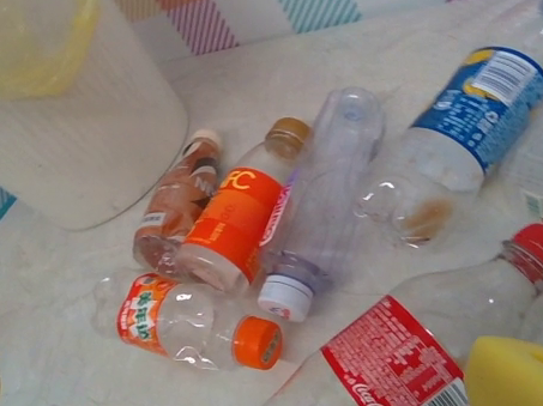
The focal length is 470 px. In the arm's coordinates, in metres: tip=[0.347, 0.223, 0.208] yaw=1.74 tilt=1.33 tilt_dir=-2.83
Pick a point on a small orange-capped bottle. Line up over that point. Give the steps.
Small orange-capped bottle: pixel (186, 322)
Going straight down, the gripper lands: below the picture
Gap right in the picture ≈ -0.112 m
Gap up in the picture ≈ 0.122 m
Picture right, in the arm's axes = (cos(yaw), sin(yaw)) = (cos(1.74), sin(1.74)) = (-0.168, 0.986)
Picture up, in the arm's axes = (-sin(yaw), cos(yaw)) = (-0.986, -0.168)
Move = gap right × picture right + gap up × picture up = -0.112 × (-0.168, 0.986) + 0.122 × (-0.986, -0.168) = (-0.101, -0.131) m
New position = tip + move = (0.347, 0.223) + (-0.101, -0.131) = (0.246, 0.092) m
Length of the move = √((-0.101)² + (-0.131)²) = 0.165 m
Lined up to begin with (within 0.02 m)? 0.165 ≥ 0.02, so no
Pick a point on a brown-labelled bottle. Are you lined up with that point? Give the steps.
Brown-labelled bottle: pixel (174, 207)
Going straight down, the gripper lands: below the picture
Gap right in the picture ≈ -0.126 m
Gap up in the picture ≈ 0.226 m
Picture right, in the arm's axes = (cos(yaw), sin(yaw)) = (cos(1.74), sin(1.74)) = (-0.168, 0.986)
Picture up, in the arm's axes = (-sin(yaw), cos(yaw)) = (-0.986, -0.168)
Move = gap right × picture right + gap up × picture up = -0.126 × (-0.168, 0.986) + 0.226 × (-0.986, -0.168) = (-0.202, -0.162) m
New position = tip + move = (0.347, 0.223) + (-0.202, -0.162) = (0.145, 0.061) m
Length of the move = √((-0.202)² + (-0.162)²) = 0.259 m
Lined up (within 0.02 m)? 0.259 ≥ 0.02, so no
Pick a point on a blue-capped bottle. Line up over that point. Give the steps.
Blue-capped bottle: pixel (468, 114)
Going straight down, the gripper lands: below the picture
Gap right in the picture ≈ 0.092 m
Gap up in the picture ≈ 0.193 m
Picture right, in the arm's axes = (cos(yaw), sin(yaw)) = (cos(1.74), sin(1.74)) = (-0.168, 0.986)
Picture up, in the arm's axes = (-sin(yaw), cos(yaw)) = (-0.986, -0.168)
Move = gap right × picture right + gap up × picture up = 0.092 × (-0.168, 0.986) + 0.193 × (-0.986, -0.168) = (-0.206, 0.058) m
New position = tip + move = (0.347, 0.223) + (-0.206, 0.058) = (0.141, 0.281) m
Length of the move = √((-0.206)² + 0.058²) = 0.214 m
Lined up to begin with (within 0.02 m)? 0.214 ≥ 0.02, so no
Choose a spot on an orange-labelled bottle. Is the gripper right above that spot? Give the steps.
Orange-labelled bottle: pixel (234, 223)
Going straight down, the gripper lands: below the picture
Gap right in the picture ≈ -0.071 m
Gap up in the picture ≈ 0.183 m
Picture right, in the arm's axes = (cos(yaw), sin(yaw)) = (cos(1.74), sin(1.74)) = (-0.168, 0.986)
Picture up, in the arm's axes = (-sin(yaw), cos(yaw)) = (-0.986, -0.168)
Move = gap right × picture right + gap up × picture up = -0.071 × (-0.168, 0.986) + 0.183 × (-0.986, -0.168) = (-0.169, -0.101) m
New position = tip + move = (0.347, 0.223) + (-0.169, -0.101) = (0.178, 0.122) m
Length of the move = √((-0.169)² + (-0.101)²) = 0.197 m
Lined up (within 0.02 m)? 0.197 ≥ 0.02, so no
